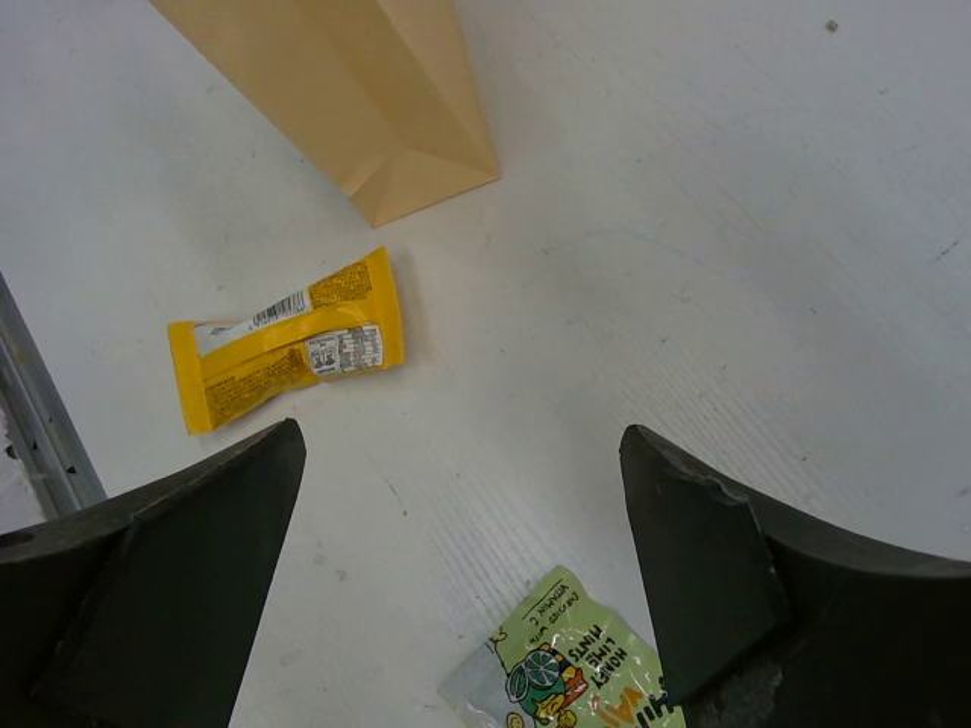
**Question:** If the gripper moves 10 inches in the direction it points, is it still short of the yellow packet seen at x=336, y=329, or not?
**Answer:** no

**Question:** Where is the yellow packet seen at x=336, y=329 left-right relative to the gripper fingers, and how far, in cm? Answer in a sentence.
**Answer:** Seen from the wrist camera, the yellow packet seen at x=336, y=329 is offset from the fingertips by 7.4 centimetres left.

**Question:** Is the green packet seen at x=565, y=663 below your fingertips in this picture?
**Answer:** Yes.

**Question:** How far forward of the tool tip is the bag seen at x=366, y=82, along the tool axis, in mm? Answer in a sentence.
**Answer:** Depth-wise, along the approach, the bag seen at x=366, y=82 lies in front of the fingers by 185 millimetres.

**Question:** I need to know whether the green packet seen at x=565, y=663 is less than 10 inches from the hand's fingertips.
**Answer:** yes

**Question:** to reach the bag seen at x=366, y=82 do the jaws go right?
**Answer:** no

